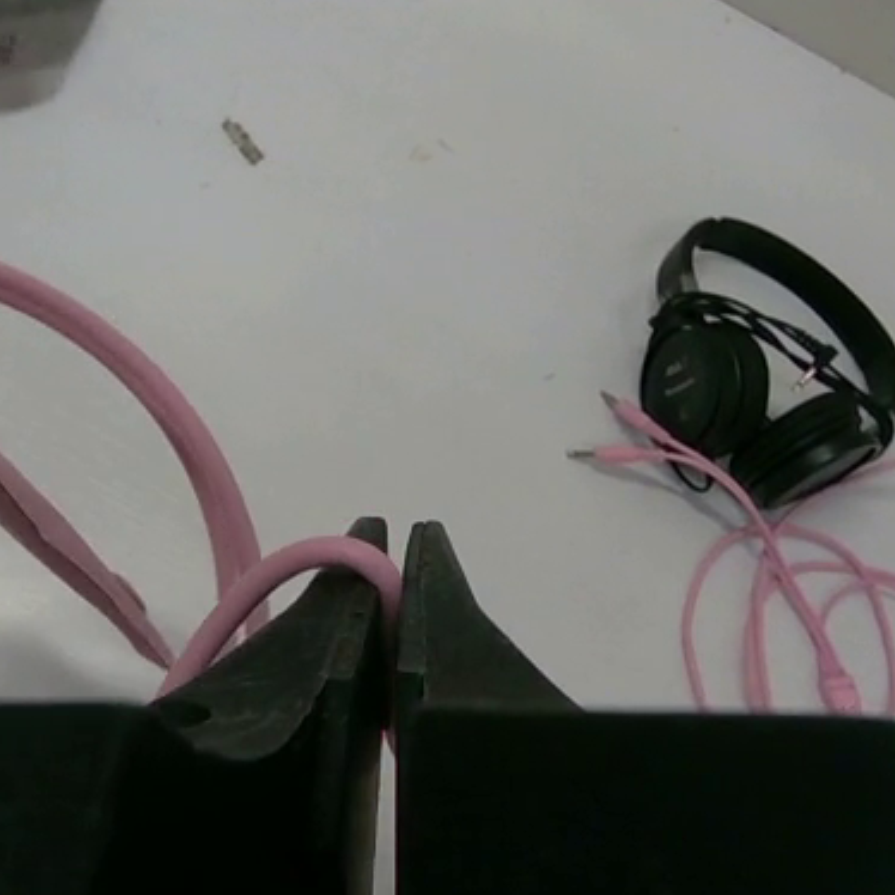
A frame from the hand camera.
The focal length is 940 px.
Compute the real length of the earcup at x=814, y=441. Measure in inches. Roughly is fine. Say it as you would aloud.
three inches
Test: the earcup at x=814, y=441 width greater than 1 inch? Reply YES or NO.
YES
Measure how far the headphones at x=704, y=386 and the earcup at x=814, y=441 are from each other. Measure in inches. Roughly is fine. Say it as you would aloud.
two inches
